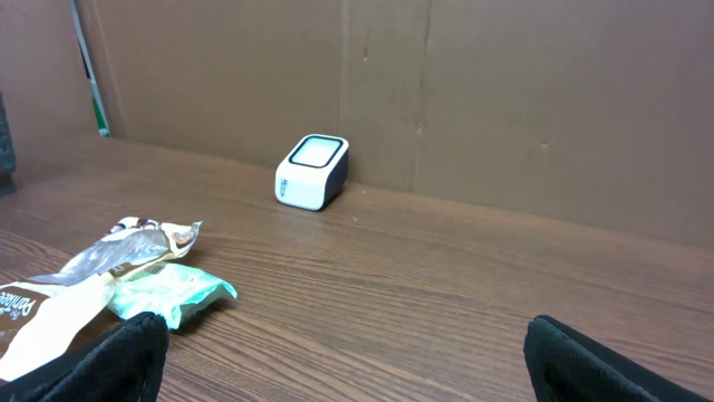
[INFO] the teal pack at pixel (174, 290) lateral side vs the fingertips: Left
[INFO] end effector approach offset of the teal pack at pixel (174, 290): 20.4 cm
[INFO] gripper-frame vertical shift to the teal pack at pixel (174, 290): Down: 15.1 cm
